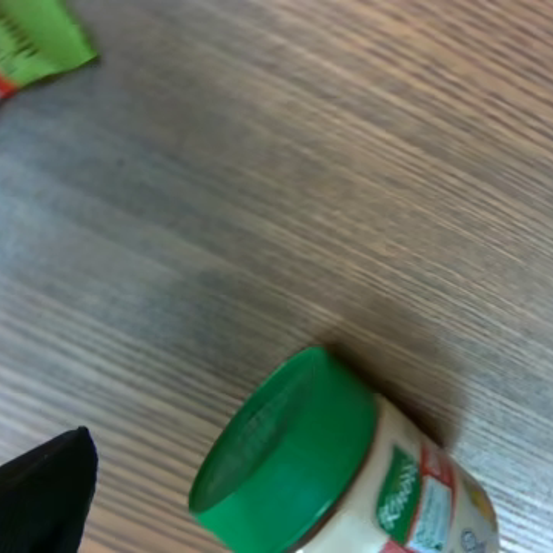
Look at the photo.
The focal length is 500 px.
Operator: What lateral direction should the gripper take to retreat from the green lid located at <286, 455>?
Robot: Right.
Operator: Out of reach or not: with a 2 inches straight-line reach from the fingertips, is the jar located at <327, 478> out of reach? (Y/N)
Robot: N.
